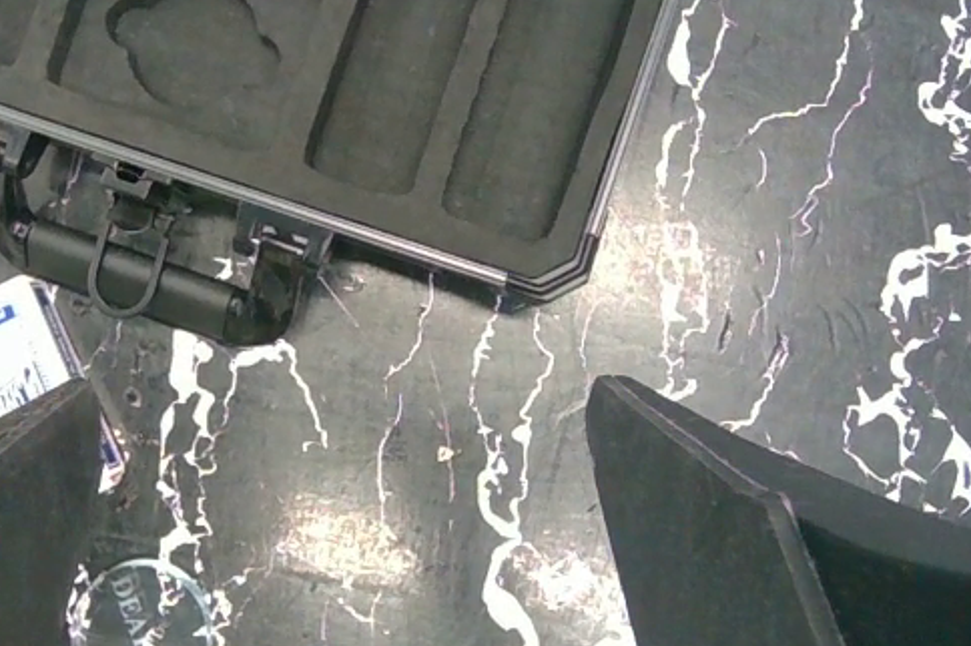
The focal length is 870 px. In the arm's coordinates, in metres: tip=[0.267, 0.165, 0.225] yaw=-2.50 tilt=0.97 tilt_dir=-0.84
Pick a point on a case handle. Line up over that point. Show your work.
Case handle: at (133, 281)
Where the gripper would land: (392, 368)
Offset right in the picture ≈ -0.101 m
Offset up in the picture ≈ 0.034 m
Picture right, in the arm's axes = (cos(yaw), sin(yaw)) = (cos(-2.50), sin(-2.50)) = (-0.801, -0.598)
Picture up, in the arm's axes = (-sin(yaw), cos(yaw)) = (0.598, -0.801)
Move = offset right · picture right + offset up · picture up = -0.101 · (-0.801, -0.598) + 0.034 · (0.598, -0.801) = (0.101, 0.033) m
Target = tip + move = (0.267, 0.165) + (0.101, 0.033) = (0.368, 0.198) m
Length of the move = √(0.101² + 0.033²) = 0.106 m
Lined up before moving (within 0.02 m)? 0.106 ≥ 0.02, so no
